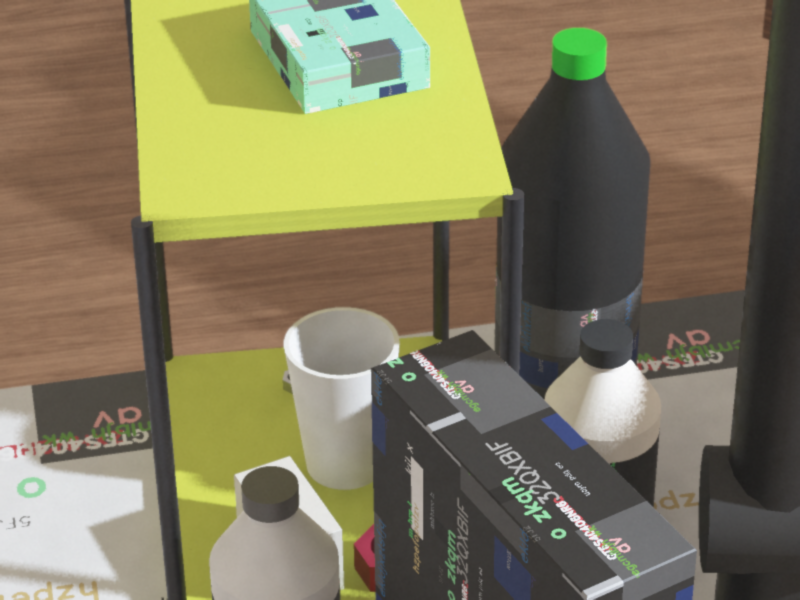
Tell me the distance from the camera to the cup near (337, 398).
a: 0.86 m b: 1.37 m c: 2.20 m
b
What is the depth value of the box near (341, 49)?
a: 0.56 m b: 1.21 m c: 2.64 m
b
farther from camera: point (411, 177) than point (271, 440)?
a: No b: Yes
a
i need the depth for point (225, 78)
a: 1.24 m b: 1.94 m
a
Which is at a greater distance from the camera, point (474, 406) or point (279, 341)?
a: point (279, 341) b: point (474, 406)
a
how far away is point (471, 437) from the camera in this shot
a: 0.11 m b: 1.04 m c: 0.49 m d: 0.23 m
b
Need depth of point (295, 140) from the camera.
a: 0.55 m b: 2.60 m c: 1.19 m d: 0.25 m
c
